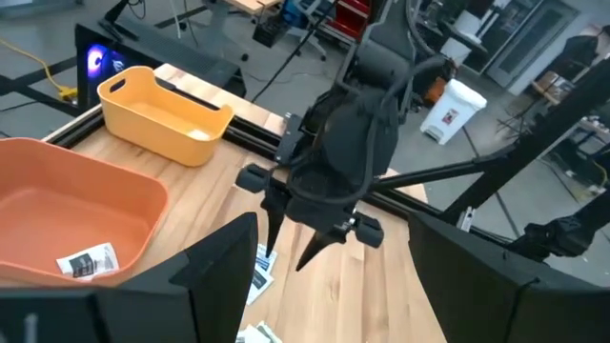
(1) Give the 3D distance separating the point at (569, 25) and the point at (298, 327). [m] Round it. Leave out the unit.
Solution: 5.9
(2) Estimate depth: the point at (319, 193). [m] Round it. Leave out the unit.
Solution: 0.3
(3) distance camera the point at (506, 133)
[m] Round it. Leave out the unit.
Solution: 4.6
(4) What's the distance to the point at (526, 19) from the camera position (m)? Round it. Leave out the unit.
Solution: 4.5
(5) What's the depth to the point at (569, 25) (m)? Round it. Leave out the unit.
Solution: 4.3
